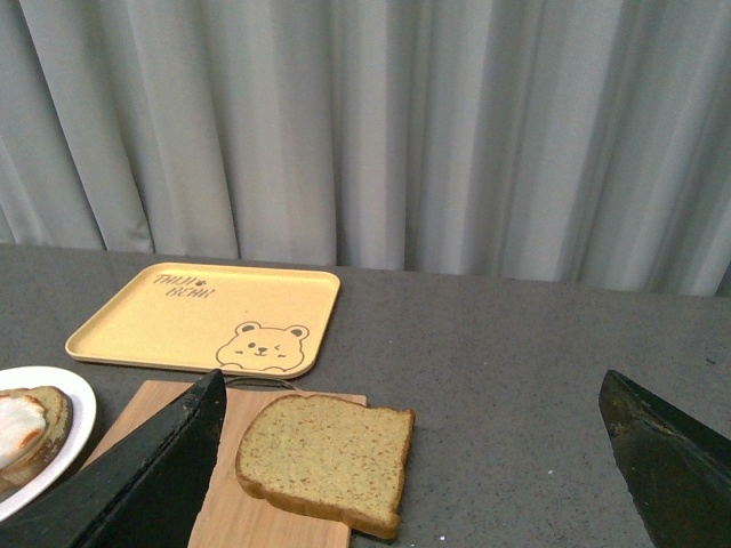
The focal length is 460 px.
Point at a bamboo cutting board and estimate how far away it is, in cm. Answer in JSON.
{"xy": [240, 520], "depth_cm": 35.3}
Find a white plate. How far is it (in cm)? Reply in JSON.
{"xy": [37, 376], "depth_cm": 47.3}
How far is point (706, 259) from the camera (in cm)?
64.1
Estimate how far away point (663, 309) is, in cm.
61.8
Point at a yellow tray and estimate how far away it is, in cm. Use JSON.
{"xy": [255, 322], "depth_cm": 59.4}
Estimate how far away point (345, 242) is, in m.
0.744
